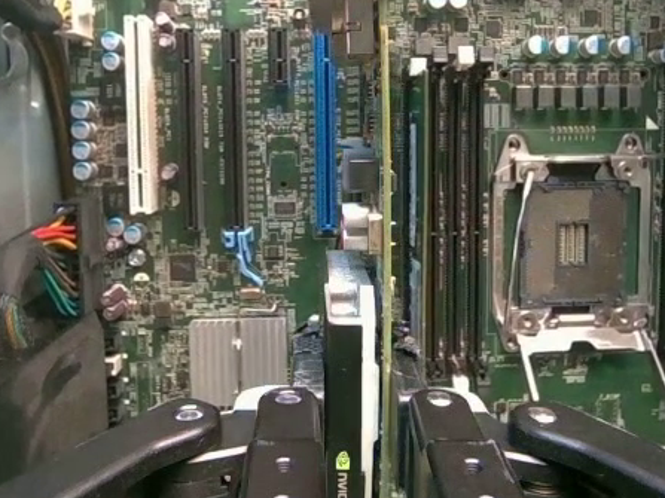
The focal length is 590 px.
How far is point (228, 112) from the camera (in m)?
0.263
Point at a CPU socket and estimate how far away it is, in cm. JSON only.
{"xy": [569, 256], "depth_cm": 27.6}
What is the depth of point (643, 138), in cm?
27.5
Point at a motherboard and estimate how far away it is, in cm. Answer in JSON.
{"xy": [558, 48], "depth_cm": 26.2}
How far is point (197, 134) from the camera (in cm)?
26.5
